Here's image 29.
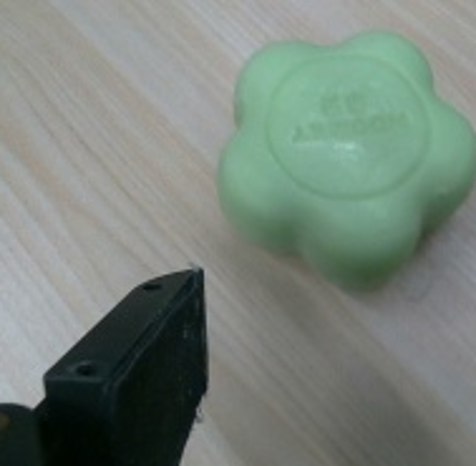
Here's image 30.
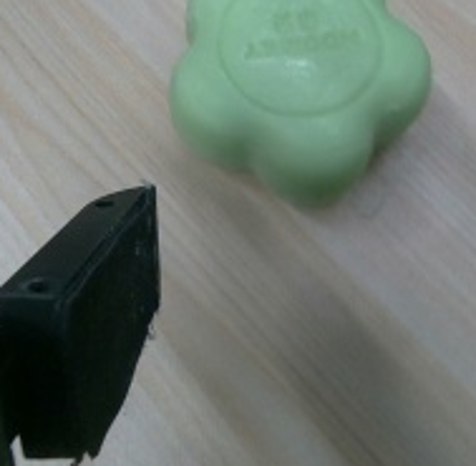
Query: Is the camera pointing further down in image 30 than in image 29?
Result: yes
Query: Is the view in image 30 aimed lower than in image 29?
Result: yes
